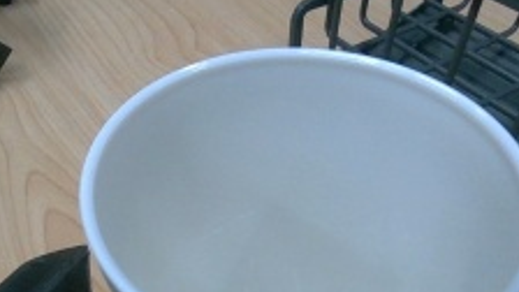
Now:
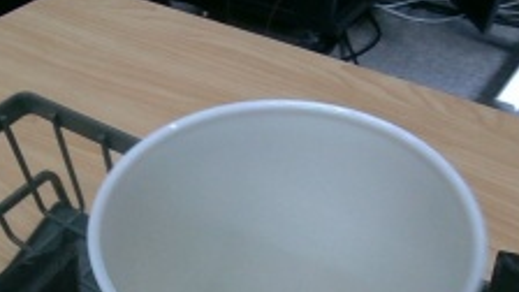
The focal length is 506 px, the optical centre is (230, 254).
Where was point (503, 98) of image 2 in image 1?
out of view
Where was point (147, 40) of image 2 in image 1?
out of view
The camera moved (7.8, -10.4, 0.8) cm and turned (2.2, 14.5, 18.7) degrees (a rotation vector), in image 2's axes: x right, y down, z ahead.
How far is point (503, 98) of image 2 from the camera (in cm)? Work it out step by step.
Same point in image 1: out of view, so can't triangulate
Estimated depth ≈ 132.8 cm
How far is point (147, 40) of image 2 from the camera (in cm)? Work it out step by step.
Same point in image 1: out of view, so can't triangulate
Estimated depth ≈ 44.3 cm
